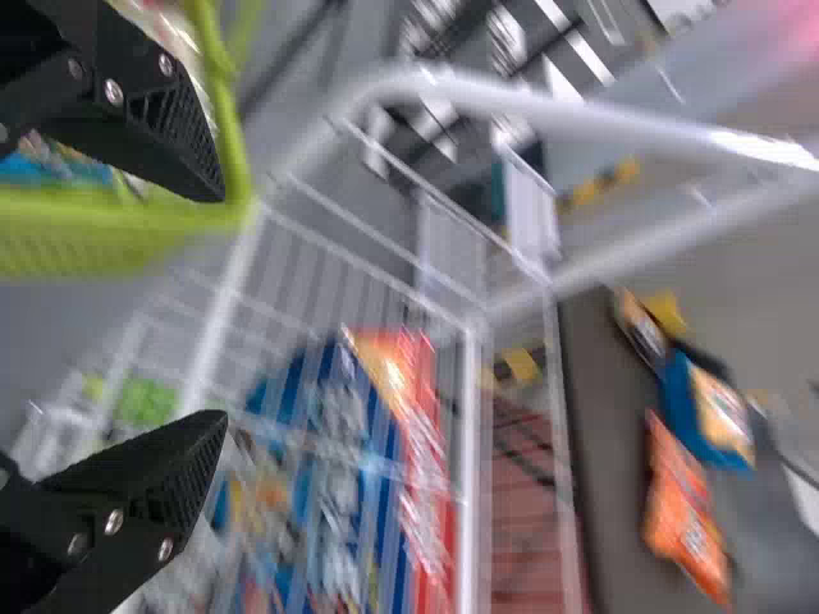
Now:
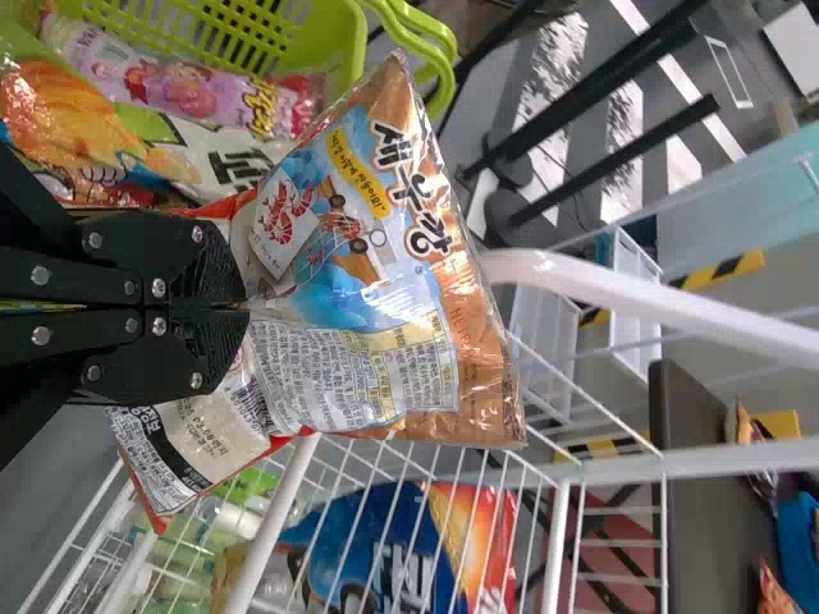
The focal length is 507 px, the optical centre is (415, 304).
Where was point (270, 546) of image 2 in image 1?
[207, 361]
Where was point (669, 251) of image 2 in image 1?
[557, 170]
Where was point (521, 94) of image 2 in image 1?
[403, 31]
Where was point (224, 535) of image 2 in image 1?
hidden
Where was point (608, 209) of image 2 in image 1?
[500, 141]
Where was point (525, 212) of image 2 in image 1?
[421, 147]
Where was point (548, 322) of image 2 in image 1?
[455, 250]
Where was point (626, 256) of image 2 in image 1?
[518, 176]
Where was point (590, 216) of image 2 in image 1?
[484, 149]
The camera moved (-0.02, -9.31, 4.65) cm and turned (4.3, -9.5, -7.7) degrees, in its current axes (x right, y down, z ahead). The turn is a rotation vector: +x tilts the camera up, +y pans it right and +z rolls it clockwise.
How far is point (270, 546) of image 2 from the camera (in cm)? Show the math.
Same point in image 1: (207, 361)
Lens distortion: small
With the camera's turn undone = (207, 361) rotated by (-4.3, 9.5, 7.7) degrees = (290, 374)
Disparity in y = 374 - 546 = -172 px
Pixels from centre = 374 - 304 = 70 px
Depth = (focal length * move down - pixels from centre * move ahead) / disparity = (507 * (-9.31) - 70 * 4.65) / (-172) = (-4720.17 - 325.5) / (-172) = -5045.67 / (-172) = 29.3 cm
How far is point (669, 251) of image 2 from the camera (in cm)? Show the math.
Same point in image 1: (557, 170)
Lens distortion: small
With the camera's turn undone = (557, 170) rotated by (-4.3, 9.5, 7.7) degrees = (665, 229)
Disparity in y = 229 - 251 = -22 px
Pixels from centre = 229 - 304 = -75 px
Depth = (focal length * move down - pixels from centre * move ahead) / disparity = (507 * (-9.31) - (-75) * 4.65) / (-22) = (-4720.17 - (-348.75)) / (-22) = -4371.42 / (-22) = 198.7 cm
